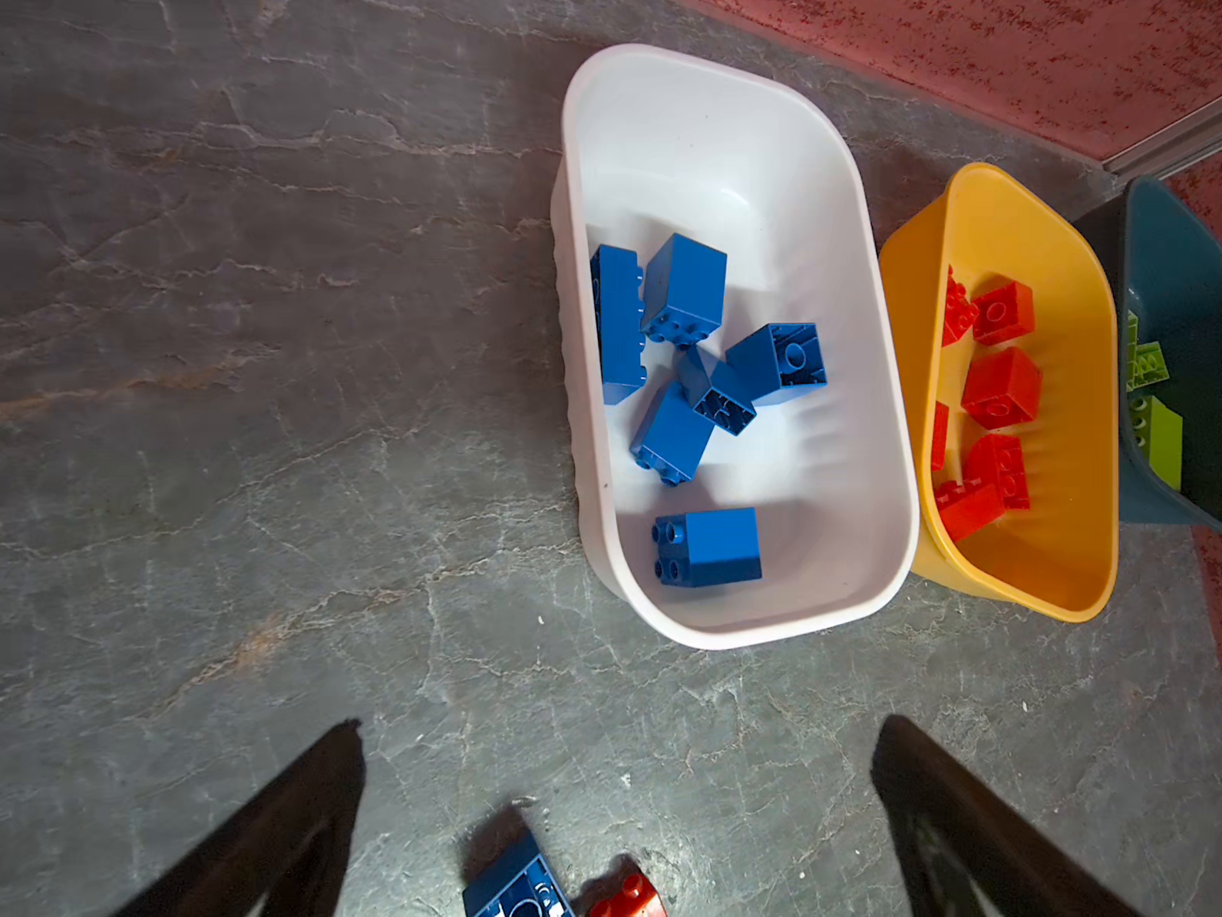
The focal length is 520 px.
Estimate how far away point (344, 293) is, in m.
0.229
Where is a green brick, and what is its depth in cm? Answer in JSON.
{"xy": [1155, 419], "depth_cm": 41.1}
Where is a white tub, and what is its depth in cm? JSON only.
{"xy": [699, 150], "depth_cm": 28.8}
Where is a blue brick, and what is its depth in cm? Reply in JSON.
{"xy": [710, 541], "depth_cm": 23.8}
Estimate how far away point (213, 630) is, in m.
0.192
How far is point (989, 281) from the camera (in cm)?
39.0
